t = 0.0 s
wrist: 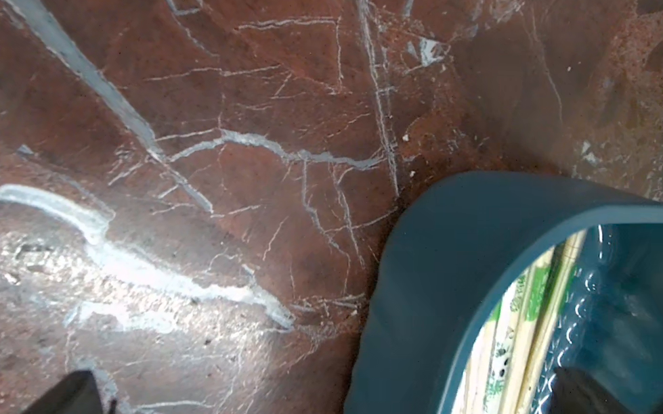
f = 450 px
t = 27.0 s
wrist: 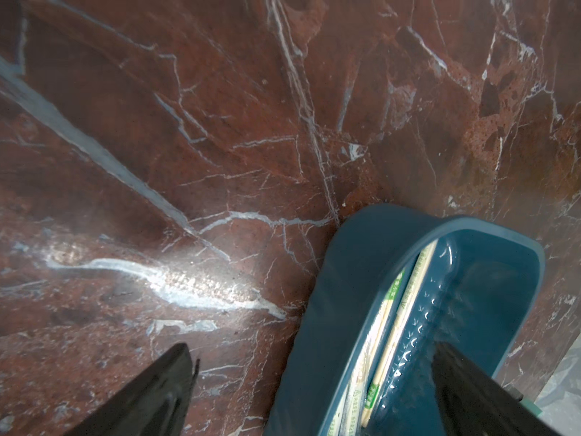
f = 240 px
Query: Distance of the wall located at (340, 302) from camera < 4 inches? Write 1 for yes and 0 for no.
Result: 0
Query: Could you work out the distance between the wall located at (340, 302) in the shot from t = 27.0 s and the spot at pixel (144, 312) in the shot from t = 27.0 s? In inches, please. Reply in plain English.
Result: I get 4.2 inches.
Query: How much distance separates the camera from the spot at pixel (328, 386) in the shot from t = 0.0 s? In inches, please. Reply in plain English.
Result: That's 8.4 inches.
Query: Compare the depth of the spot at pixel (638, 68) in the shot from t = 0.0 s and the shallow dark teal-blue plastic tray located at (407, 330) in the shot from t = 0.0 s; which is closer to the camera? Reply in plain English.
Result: The shallow dark teal-blue plastic tray located at (407, 330) in the shot from t = 0.0 s.
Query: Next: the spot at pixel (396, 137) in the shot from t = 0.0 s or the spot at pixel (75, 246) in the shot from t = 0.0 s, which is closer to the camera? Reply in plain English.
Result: The spot at pixel (75, 246) in the shot from t = 0.0 s is nearer.
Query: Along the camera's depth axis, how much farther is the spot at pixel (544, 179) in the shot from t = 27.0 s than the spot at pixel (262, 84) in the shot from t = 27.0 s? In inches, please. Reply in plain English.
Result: My estimate is 4.7 inches.
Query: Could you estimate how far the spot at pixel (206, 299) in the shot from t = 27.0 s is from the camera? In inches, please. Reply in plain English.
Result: Approximately 5.8 inches.
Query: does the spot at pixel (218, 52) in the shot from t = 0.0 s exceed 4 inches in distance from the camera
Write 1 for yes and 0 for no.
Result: 1
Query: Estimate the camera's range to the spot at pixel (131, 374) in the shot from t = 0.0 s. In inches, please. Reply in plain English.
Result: Estimated at 6.8 inches.
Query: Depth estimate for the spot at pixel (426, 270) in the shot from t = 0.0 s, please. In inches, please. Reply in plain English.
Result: 6.5 inches.
